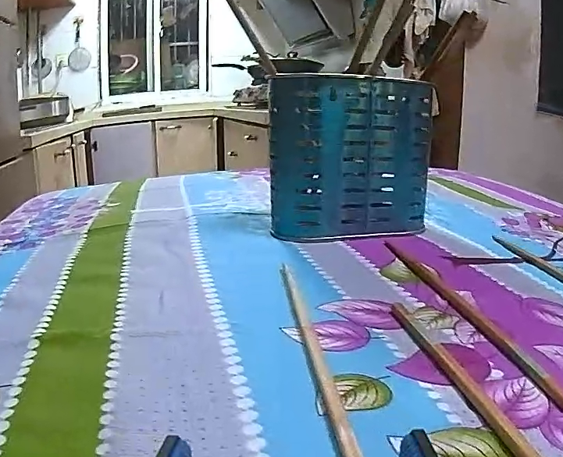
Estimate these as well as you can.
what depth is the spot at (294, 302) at The depth is 27.0 centimeters.
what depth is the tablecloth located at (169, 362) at The depth is 21.4 centimeters.
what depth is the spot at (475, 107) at The depth is 148.1 centimeters.
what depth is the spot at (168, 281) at The depth is 31.2 centimeters.
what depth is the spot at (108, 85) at The depth is 325.5 centimeters.
